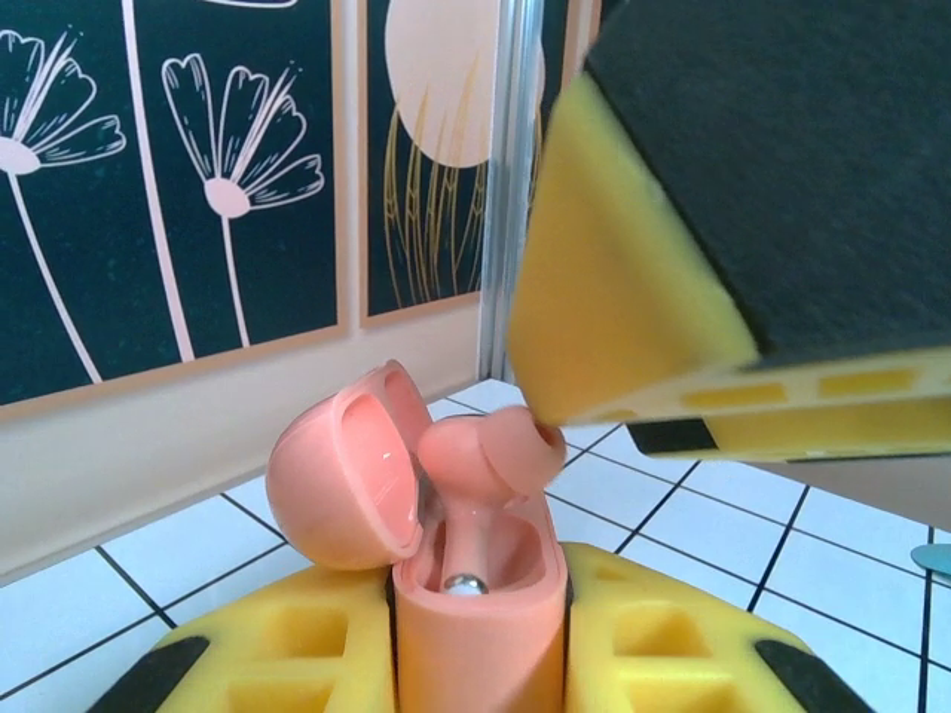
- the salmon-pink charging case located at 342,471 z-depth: 7 cm
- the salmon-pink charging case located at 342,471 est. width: 2 cm
